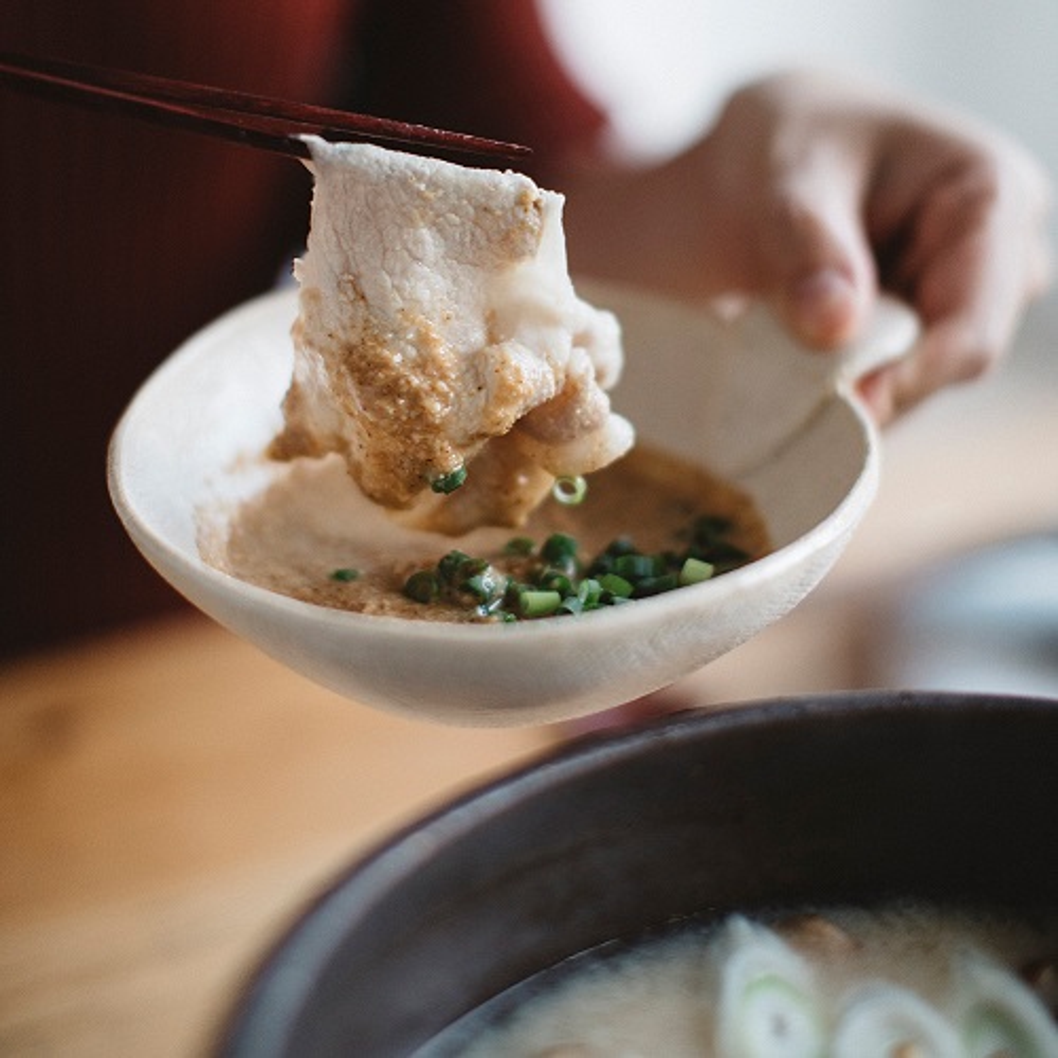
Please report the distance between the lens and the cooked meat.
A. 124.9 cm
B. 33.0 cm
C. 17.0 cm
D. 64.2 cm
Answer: B
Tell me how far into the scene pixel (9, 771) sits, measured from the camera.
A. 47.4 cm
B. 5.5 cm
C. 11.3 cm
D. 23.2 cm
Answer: A
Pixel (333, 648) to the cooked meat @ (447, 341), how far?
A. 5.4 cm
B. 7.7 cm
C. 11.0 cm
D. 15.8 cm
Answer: A
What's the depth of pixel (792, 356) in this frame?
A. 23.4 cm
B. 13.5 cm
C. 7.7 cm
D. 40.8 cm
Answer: D
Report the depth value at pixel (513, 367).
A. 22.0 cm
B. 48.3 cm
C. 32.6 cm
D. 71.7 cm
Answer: C
